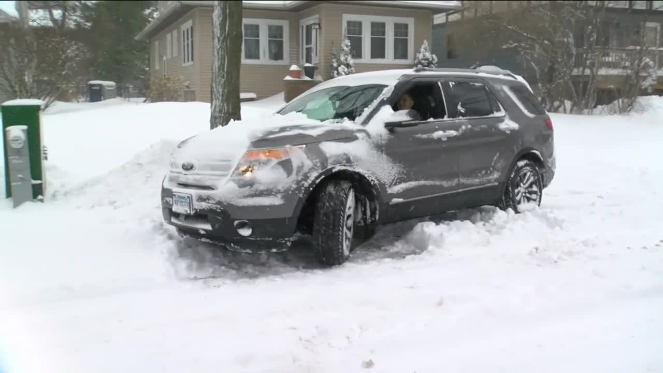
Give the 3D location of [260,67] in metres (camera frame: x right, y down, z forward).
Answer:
(-1.52, -2.54, 12.06)

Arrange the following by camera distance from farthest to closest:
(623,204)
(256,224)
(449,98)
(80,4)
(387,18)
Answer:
1. (387,18)
2. (623,204)
3. (449,98)
4. (256,224)
5. (80,4)

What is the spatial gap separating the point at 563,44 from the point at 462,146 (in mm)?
6176

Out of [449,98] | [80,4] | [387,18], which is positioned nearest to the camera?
[80,4]

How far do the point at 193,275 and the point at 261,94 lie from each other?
19.2 ft

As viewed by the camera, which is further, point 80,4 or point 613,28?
point 613,28

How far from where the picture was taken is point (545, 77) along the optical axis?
11062 mm

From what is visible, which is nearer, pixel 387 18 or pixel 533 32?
pixel 533 32

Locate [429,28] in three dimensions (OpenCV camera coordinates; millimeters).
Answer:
(1163, -1879, 6746)

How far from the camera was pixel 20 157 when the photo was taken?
6.29 m

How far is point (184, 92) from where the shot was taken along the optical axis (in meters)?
11.4

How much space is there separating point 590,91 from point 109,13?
39.7ft

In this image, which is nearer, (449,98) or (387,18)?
(449,98)

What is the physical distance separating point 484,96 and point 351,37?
426 centimetres

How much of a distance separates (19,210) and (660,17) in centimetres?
883

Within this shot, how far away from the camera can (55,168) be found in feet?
25.3

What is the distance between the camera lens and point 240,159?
4469 mm

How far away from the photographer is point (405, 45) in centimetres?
848

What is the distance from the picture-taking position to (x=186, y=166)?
4.70 metres

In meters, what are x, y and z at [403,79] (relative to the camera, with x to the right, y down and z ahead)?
(0.70, -1.04, 5.49)

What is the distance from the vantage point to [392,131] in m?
5.20

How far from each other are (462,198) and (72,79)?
12.4ft

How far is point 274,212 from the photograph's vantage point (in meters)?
4.43
